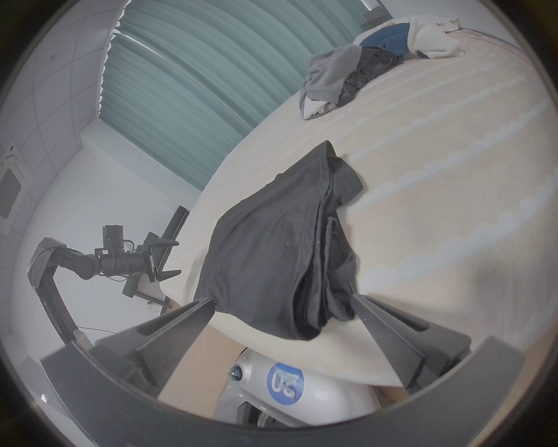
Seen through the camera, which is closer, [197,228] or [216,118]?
[197,228]

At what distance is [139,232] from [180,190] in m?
0.98

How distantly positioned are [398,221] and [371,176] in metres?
0.06

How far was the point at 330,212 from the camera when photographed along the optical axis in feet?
0.48

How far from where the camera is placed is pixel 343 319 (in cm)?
9.2

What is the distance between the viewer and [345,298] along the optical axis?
0.328 feet

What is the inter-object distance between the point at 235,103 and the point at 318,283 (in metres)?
1.87

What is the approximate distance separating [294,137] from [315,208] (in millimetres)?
307

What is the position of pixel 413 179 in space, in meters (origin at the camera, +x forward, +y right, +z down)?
(0.106, 0.124, -0.041)

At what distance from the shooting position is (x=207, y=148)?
184.9 cm

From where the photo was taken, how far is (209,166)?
6.924 ft

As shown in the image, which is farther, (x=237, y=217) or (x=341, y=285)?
(x=237, y=217)

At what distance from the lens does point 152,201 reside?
2.13m

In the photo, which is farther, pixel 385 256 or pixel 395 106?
pixel 395 106

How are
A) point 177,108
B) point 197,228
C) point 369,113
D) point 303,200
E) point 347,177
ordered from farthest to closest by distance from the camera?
1. point 177,108
2. point 197,228
3. point 369,113
4. point 303,200
5. point 347,177

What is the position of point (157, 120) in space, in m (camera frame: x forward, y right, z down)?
(1.452, -1.664, -1.411)

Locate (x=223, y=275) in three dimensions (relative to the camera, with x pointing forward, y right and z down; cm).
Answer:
(20.7, -8.0, 7.5)

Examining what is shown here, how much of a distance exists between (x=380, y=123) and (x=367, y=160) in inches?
3.21

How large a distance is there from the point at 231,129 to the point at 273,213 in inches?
73.76

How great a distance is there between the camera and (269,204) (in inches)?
8.71

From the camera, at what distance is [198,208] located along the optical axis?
0.93 meters

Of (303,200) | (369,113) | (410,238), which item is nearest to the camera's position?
(410,238)

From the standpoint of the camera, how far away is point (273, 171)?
34.0 cm
